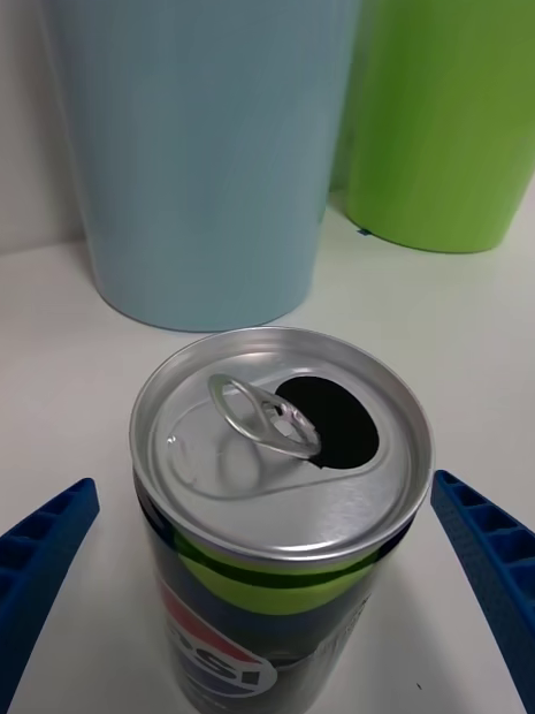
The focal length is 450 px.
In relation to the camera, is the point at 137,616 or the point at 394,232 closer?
the point at 137,616

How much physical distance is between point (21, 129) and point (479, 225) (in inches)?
13.19

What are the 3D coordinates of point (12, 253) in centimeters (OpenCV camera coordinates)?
(-18.4, -7.4, 32.5)

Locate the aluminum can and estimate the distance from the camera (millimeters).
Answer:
[281,513], 68 millimeters

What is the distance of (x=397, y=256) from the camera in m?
0.363

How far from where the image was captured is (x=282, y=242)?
24.7cm

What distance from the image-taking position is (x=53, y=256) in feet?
1.068

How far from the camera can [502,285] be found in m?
0.337

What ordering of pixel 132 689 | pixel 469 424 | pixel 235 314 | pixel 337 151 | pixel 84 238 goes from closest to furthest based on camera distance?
pixel 132 689 → pixel 469 424 → pixel 235 314 → pixel 84 238 → pixel 337 151

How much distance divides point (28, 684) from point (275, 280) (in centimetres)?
20.5

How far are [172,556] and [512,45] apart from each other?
352 mm

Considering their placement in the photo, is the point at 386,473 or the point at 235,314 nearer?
the point at 386,473

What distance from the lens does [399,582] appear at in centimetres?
15.9

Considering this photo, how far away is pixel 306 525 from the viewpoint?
6.7cm

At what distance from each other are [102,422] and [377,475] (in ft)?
0.546

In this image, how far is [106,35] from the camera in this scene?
17.7 cm

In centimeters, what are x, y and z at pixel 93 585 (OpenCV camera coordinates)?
(-6.0, 7.8, 15.3)

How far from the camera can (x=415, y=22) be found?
29.8 cm
